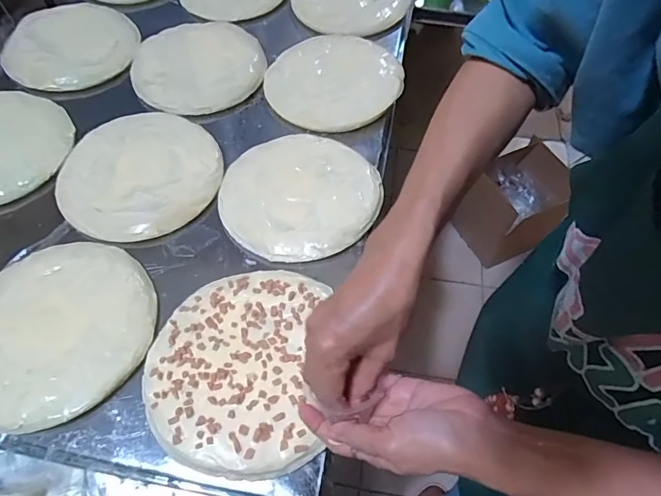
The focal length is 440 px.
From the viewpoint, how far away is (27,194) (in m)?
0.560

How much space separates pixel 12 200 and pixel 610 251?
2.109 ft

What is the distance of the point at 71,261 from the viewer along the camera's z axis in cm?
48.8

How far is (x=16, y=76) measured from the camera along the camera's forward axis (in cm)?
64.8

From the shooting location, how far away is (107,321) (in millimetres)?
444

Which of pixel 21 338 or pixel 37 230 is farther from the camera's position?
pixel 37 230

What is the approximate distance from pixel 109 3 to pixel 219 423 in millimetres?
778

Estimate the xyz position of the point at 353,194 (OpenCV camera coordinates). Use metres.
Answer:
(0.028, -0.067, 0.548)

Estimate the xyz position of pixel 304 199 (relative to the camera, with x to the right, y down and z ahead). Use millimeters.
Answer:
(-32, -60, 543)

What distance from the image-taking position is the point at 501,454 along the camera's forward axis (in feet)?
0.919

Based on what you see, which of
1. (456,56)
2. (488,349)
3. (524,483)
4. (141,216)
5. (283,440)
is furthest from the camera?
(456,56)

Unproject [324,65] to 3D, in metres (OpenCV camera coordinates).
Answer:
(-0.009, -0.278, 0.672)

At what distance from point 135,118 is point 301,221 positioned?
29.4 cm

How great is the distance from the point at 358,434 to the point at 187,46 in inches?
25.50

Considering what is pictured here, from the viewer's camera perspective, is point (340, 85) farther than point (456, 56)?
No

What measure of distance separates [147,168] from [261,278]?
0.223 meters

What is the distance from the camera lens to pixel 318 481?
384 millimetres

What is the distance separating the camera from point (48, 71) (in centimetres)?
65.3

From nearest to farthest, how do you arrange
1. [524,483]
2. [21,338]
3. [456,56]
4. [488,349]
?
[524,483], [21,338], [488,349], [456,56]

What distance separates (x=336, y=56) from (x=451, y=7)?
1.198ft

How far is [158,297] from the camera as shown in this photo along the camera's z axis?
47.6cm

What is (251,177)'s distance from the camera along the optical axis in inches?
21.81

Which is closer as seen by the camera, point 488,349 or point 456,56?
point 488,349
